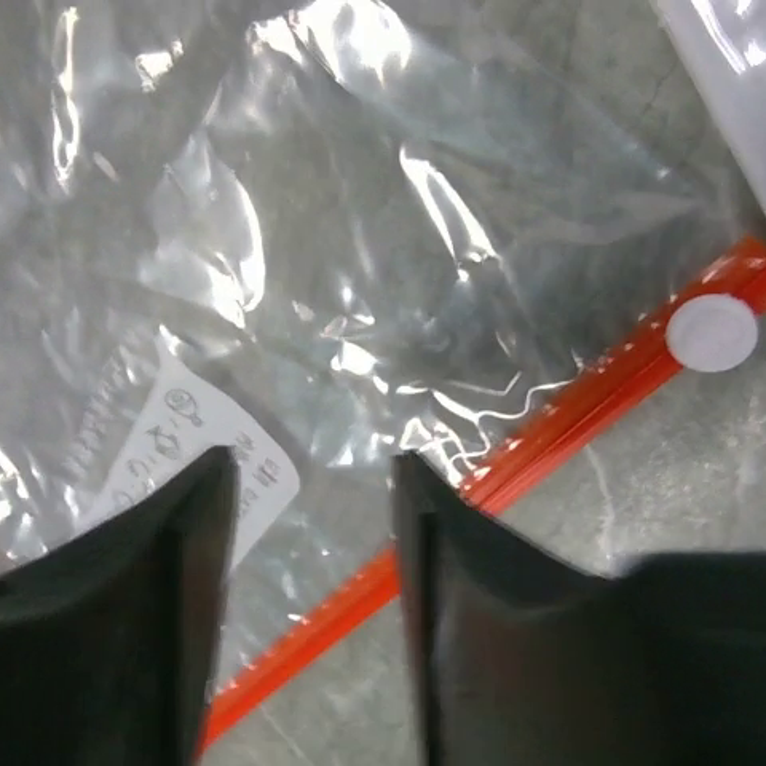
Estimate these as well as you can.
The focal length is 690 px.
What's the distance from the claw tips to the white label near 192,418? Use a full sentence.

The gap between the jaw tips and the white label near 192,418 is about 69 mm.

